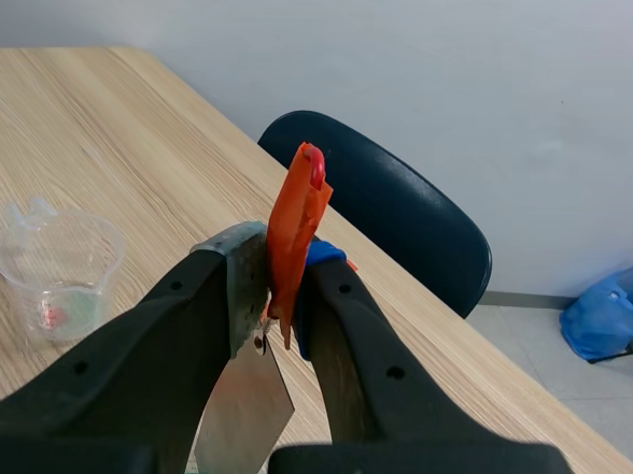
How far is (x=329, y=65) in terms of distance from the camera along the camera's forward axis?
93.4cm

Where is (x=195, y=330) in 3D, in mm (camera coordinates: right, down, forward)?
(-25, 19, 87)

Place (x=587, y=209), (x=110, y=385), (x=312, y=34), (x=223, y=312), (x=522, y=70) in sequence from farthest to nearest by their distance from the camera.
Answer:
(x=587, y=209)
(x=522, y=70)
(x=312, y=34)
(x=223, y=312)
(x=110, y=385)

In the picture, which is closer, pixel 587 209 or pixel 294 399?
pixel 294 399

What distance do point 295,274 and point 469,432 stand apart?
0.189 feet

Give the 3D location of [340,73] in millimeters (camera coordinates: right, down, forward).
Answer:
(55, -373, 952)

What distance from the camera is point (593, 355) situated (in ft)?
5.60

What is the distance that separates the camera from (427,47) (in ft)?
3.09

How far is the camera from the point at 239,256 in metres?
0.11

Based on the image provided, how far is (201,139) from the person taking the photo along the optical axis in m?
0.67

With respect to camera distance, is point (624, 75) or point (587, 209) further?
point (587, 209)

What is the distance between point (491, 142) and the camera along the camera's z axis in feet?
3.83

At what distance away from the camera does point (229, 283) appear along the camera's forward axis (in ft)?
0.34

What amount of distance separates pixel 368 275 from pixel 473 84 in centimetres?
70.7

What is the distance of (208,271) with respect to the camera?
3.66 inches

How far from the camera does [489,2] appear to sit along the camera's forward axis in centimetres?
89.1

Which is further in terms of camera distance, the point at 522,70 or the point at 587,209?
the point at 587,209

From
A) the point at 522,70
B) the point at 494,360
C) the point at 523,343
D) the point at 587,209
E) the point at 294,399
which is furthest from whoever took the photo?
the point at 523,343

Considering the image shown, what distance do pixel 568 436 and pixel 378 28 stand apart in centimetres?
80.8

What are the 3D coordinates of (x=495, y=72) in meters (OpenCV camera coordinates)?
(0.436, -0.401, 1.015)

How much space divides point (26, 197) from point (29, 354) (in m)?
0.21

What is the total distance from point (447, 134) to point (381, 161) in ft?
1.80

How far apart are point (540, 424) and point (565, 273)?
55.85 inches
